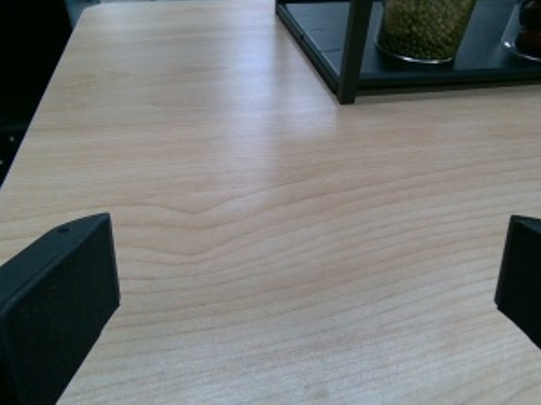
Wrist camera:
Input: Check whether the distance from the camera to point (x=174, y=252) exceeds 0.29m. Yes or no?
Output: No
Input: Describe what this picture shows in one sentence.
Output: Two dark gripper fingers are over a light wood-grain surface, with a black shelf or rack at the top right holding a clear container of small green bean-like pieces and part of another container with dark contents.
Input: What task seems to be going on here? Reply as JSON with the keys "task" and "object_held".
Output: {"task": "unclear", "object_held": null}
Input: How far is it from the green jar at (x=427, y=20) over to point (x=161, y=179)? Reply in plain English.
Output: As the crow flies, the green jar at (x=427, y=20) to point (x=161, y=179) is 0.216m.
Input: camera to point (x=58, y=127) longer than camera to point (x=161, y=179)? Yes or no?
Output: Yes
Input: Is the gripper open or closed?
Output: It is open.
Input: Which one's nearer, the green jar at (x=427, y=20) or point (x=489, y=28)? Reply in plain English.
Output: Of the green jar at (x=427, y=20) and point (x=489, y=28), the camera is closer to the green jar at (x=427, y=20).
